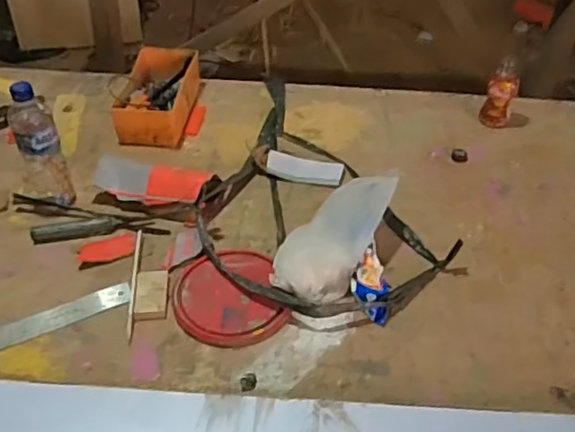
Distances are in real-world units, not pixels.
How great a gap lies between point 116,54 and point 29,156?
162.7 centimetres

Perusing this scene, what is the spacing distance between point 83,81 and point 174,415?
0.919 metres

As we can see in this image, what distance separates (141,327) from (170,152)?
0.433 meters

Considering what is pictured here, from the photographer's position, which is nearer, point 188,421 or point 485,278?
point 188,421

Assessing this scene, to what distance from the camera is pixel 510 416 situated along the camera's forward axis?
758mm

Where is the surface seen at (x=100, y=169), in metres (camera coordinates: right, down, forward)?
(-0.329, -0.081, 1.099)

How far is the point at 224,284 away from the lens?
94.2cm

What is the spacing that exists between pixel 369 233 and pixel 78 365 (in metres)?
0.462

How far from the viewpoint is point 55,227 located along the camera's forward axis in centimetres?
104.6

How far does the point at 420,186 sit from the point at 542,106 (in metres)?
0.411

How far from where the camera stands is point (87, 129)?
1.273 metres

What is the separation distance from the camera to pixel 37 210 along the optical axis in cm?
109.2

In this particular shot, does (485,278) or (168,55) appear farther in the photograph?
(168,55)

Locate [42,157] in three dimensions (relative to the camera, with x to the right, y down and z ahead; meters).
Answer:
(-0.405, -0.097, 1.036)

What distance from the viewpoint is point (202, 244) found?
1.007 m

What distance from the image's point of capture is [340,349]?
877mm

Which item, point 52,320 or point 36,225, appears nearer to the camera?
point 52,320

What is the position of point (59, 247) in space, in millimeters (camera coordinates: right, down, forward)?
(-372, 52, 1021)

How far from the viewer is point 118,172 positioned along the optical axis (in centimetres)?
109.6

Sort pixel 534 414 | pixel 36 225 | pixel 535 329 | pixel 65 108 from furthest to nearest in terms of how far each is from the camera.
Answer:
pixel 65 108 → pixel 36 225 → pixel 535 329 → pixel 534 414

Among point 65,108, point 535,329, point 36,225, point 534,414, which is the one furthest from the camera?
point 65,108

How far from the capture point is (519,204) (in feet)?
3.681

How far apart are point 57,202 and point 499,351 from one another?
0.791m
